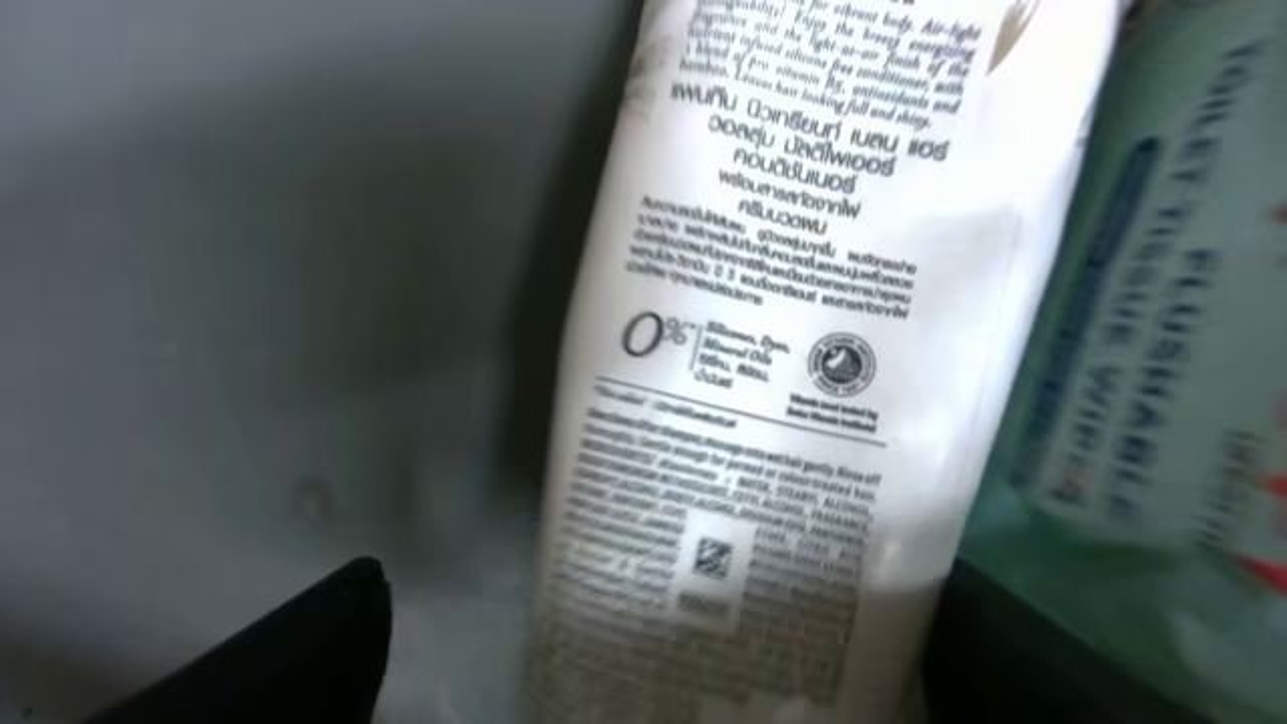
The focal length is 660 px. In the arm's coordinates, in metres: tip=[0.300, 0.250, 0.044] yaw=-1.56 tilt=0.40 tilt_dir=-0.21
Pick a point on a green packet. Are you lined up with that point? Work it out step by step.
Green packet: pixel (1137, 405)
Spot straight below the gripper: (639, 594)
Gap right in the picture: about 0.057 m
Gap up in the picture: about 0.030 m
Picture right, in the arm's axes = (cos(yaw), sin(yaw)) = (cos(-1.56), sin(-1.56)) = (0.011, -1.000)
Picture up, in the arm's axes = (-sin(yaw), cos(yaw)) = (1.000, 0.011)
Move = gap right * picture right + gap up * picture up = 0.057 * (0.011, -1.000) + 0.030 * (1.000, 0.011) = (0.031, -0.057) m
Goal = tip + move = (0.300, 0.250) + (0.031, -0.057) = (0.331, 0.193) m
Distance to move = sqrt(0.031^2 + (-0.057)^2) = 0.065 m
Lined up (within 0.02 m)? 0.065 >= 0.02, so no
